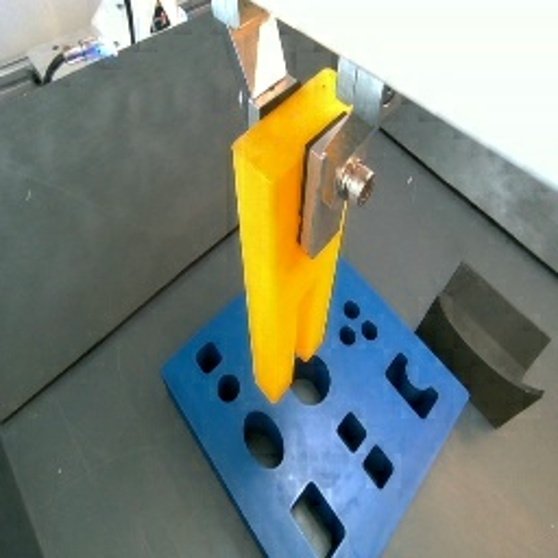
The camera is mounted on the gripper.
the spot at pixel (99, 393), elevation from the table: 0.0 in
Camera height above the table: 14.7 in
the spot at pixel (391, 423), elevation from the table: 1.9 in
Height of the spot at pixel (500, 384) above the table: 1.9 in
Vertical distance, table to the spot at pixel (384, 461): 1.6 in
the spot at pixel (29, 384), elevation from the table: 0.6 in
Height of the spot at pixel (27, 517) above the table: 0.0 in
